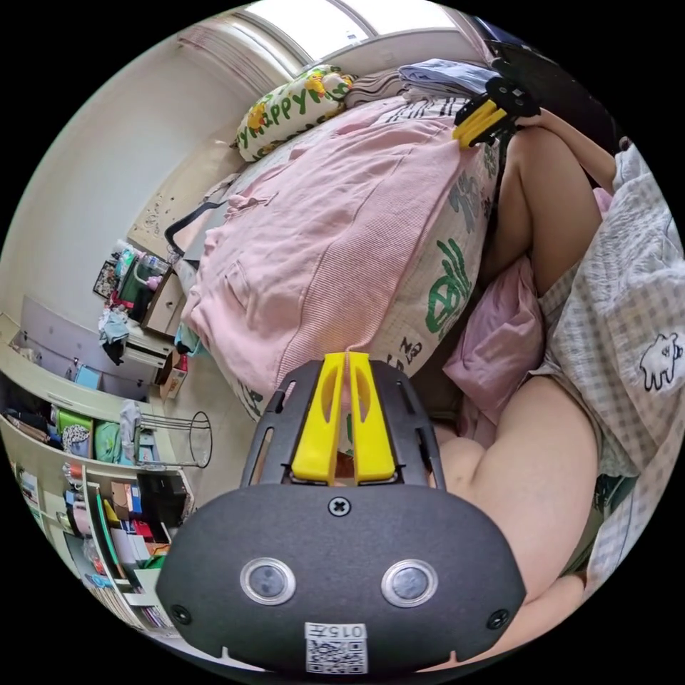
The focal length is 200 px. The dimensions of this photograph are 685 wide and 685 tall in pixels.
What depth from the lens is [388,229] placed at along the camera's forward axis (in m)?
0.175

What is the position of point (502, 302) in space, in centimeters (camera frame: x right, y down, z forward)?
(34.8, -10.3, 35.8)

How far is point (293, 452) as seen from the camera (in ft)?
0.218

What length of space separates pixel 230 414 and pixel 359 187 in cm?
124.6

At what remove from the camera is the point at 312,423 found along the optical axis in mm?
77

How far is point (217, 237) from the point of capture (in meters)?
0.508

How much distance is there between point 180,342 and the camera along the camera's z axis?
0.933 meters

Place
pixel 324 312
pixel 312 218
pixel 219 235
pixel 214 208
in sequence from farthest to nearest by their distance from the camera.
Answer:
pixel 214 208 → pixel 219 235 → pixel 312 218 → pixel 324 312

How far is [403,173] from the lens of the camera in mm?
191

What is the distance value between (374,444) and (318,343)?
0.379 ft

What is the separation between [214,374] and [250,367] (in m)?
1.346

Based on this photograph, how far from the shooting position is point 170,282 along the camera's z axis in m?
1.249

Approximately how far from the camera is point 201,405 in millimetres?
1261

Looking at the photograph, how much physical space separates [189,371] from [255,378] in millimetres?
1887

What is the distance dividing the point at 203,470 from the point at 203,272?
138.5cm

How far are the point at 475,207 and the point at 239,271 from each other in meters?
0.401

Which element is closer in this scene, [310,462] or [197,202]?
[310,462]

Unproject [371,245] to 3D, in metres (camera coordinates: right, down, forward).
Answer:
(0.025, -0.097, 0.175)

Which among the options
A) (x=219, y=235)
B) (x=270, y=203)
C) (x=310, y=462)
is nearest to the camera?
(x=310, y=462)

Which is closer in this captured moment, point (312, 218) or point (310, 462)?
point (310, 462)

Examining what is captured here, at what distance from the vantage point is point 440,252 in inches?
7.90

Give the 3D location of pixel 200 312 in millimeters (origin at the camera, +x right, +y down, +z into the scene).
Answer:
(-298, -76, 346)

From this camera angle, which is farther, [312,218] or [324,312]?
[312,218]
